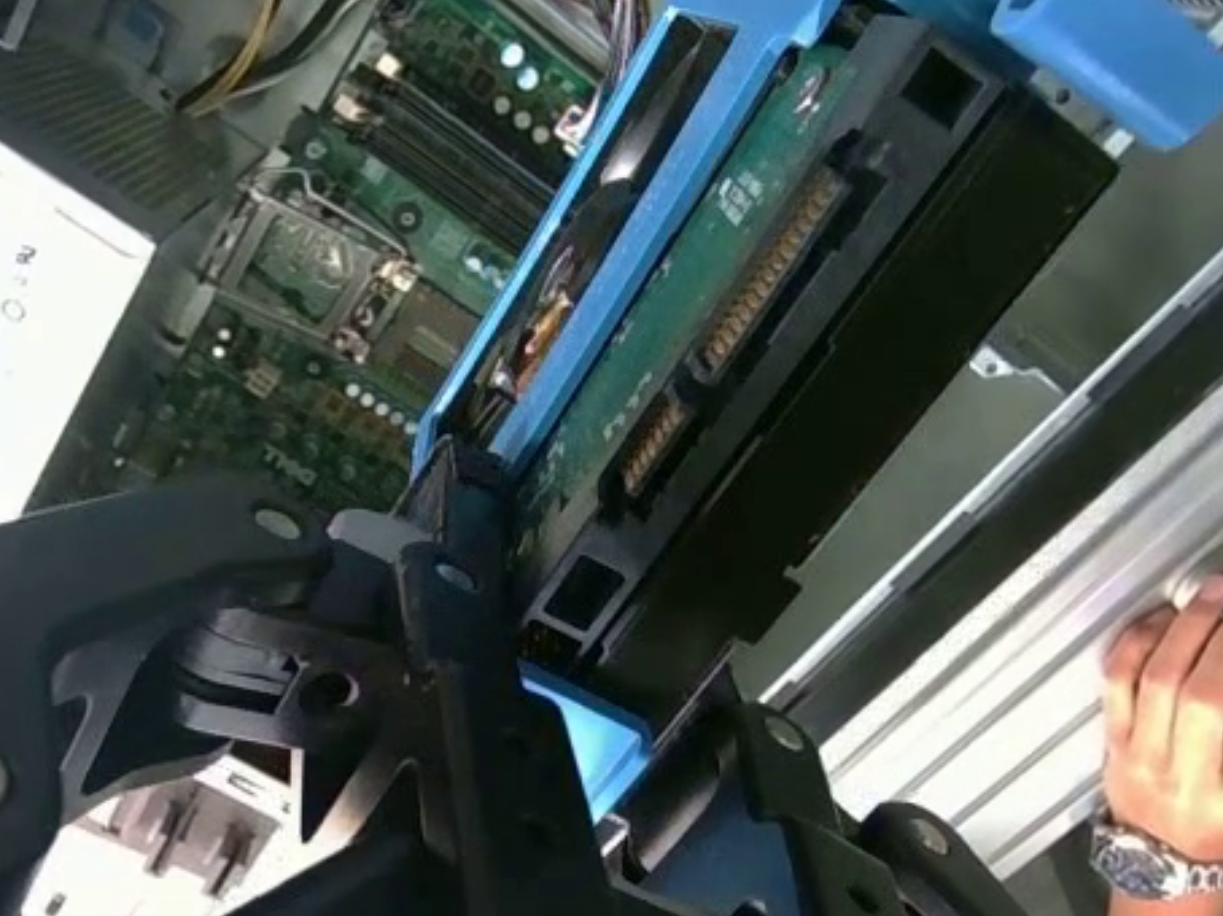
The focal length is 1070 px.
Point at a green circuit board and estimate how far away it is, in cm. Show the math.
Position in the image: (769, 162)
Opposite edges: (517, 555), (841, 49)
Span in the image = √((841 − 517)² + (555 − 49)²) = 601 px
True span ≈ 6.5 cm
Depth = focal length × true span / span in the image = 1070 × 6.5 / 601 = 11.6 cm
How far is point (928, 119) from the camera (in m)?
0.096
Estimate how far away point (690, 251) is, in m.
0.124
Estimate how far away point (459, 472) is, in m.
0.146
